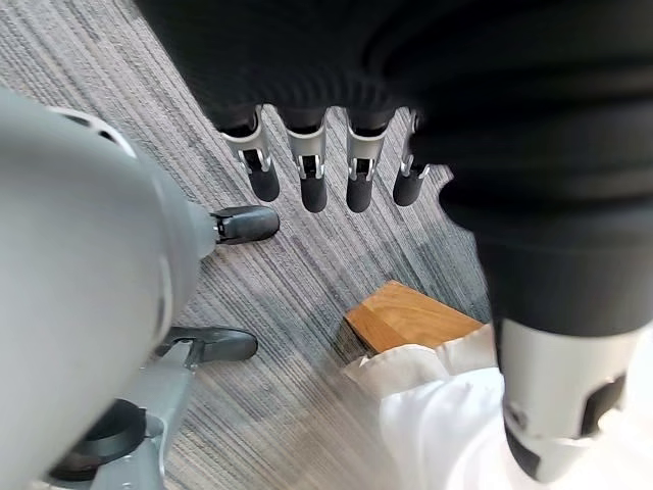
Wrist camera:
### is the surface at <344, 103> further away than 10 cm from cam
no

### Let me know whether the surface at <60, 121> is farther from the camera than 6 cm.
yes

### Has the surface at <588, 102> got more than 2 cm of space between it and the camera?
yes

